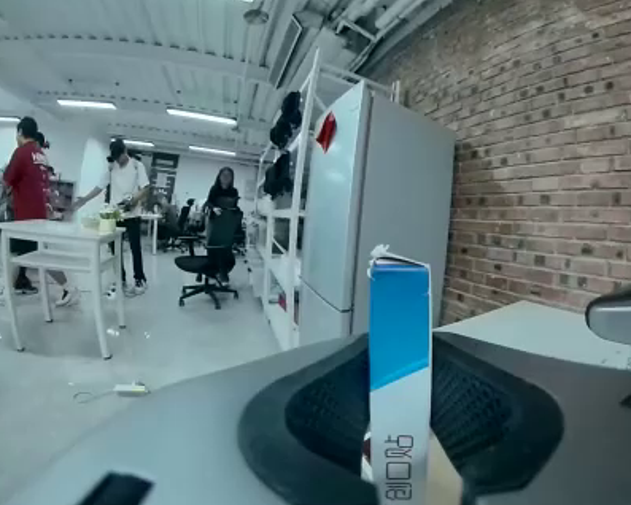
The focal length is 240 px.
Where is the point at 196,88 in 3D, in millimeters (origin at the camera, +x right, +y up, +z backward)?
(-1879, 2276, -3040)

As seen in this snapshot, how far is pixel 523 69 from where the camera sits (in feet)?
1.881

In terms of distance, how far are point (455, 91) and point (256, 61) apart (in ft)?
8.347

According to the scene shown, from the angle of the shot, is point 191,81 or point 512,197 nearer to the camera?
point 512,197

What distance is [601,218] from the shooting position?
1.313ft

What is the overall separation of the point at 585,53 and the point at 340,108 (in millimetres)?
1016

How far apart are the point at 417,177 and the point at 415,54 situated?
1.172m

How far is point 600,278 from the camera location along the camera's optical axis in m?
0.415

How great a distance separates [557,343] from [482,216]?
2.133 ft

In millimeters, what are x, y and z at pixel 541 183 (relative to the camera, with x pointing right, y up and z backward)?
(810, 241, -596)

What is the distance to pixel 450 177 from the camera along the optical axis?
3.083ft

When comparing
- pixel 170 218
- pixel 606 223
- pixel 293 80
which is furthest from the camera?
pixel 170 218

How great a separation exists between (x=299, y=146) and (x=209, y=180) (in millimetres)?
3258

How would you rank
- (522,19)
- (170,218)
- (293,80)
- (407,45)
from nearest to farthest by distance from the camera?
1. (522,19)
2. (407,45)
3. (293,80)
4. (170,218)

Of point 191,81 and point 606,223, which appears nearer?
point 606,223

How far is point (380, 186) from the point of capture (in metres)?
0.820

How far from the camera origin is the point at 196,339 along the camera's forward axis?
1795 mm

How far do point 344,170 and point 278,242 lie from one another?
130.4cm

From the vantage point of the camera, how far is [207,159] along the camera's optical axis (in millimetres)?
3861

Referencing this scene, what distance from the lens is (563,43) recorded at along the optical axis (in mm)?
378

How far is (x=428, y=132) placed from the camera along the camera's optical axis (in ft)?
2.819

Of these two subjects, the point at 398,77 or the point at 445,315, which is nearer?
the point at 445,315

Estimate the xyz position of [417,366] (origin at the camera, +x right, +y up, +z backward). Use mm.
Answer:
(37, -45, -84)
